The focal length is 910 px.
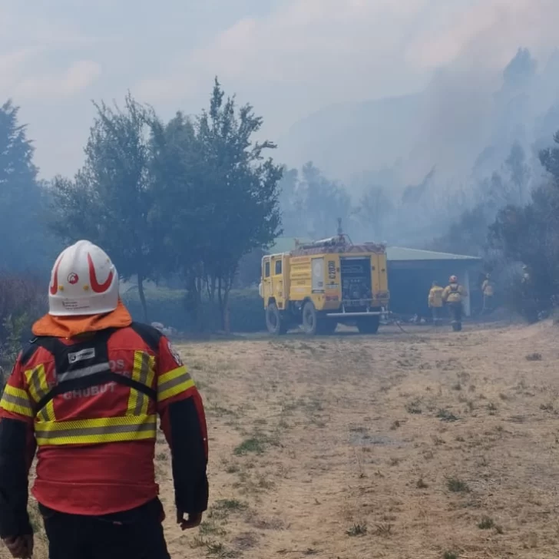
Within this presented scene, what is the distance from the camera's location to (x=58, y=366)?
3.16 m

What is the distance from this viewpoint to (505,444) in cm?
881

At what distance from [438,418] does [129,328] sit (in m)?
8.03

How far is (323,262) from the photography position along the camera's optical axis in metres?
24.8

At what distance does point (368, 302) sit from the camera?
25.2 metres

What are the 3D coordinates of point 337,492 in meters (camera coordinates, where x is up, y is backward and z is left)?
(-1.73, -7.35, -0.47)

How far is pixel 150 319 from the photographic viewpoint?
3122 centimetres

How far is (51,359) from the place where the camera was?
3.17 metres

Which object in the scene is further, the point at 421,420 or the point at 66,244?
the point at 66,244

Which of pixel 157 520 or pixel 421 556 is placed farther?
pixel 421 556

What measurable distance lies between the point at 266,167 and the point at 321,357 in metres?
12.1

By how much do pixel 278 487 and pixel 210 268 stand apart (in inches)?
857

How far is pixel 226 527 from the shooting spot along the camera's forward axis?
6.37 m

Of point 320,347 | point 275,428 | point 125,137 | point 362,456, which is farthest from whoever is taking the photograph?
point 125,137

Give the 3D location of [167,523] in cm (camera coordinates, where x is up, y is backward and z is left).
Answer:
(-178, -663, 82)

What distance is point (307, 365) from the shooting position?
55.2ft

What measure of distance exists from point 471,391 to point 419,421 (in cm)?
238

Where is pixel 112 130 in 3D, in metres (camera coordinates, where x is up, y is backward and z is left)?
(4.62, -28.20, 5.19)

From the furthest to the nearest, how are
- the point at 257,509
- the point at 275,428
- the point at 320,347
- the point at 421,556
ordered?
the point at 320,347, the point at 275,428, the point at 257,509, the point at 421,556

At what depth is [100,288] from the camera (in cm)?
325

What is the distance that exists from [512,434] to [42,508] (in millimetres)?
7059

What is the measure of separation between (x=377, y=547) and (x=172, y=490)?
89.5 inches
